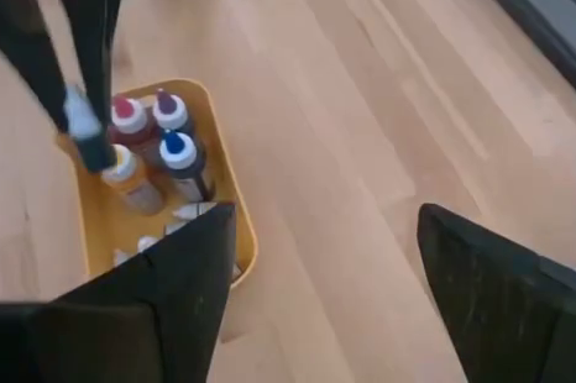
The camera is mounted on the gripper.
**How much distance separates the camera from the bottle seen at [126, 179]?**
It's roughly 33.2 centimeters from the lens.

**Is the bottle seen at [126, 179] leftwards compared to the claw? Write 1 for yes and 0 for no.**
1

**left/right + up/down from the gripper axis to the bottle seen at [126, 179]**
The gripper should go 15.1 centimeters to the left and 7.6 centimeters down.

